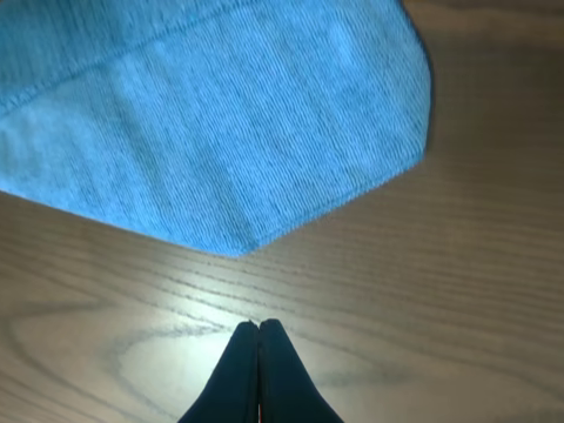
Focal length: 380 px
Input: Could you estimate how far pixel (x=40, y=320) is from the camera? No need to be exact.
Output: Roughly 269mm
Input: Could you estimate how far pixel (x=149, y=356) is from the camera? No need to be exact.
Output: Roughly 253mm
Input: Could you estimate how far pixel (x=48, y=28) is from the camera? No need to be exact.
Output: Roughly 238mm
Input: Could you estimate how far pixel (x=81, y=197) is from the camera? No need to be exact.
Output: Roughly 247mm
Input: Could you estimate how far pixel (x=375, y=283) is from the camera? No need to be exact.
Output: Roughly 221mm
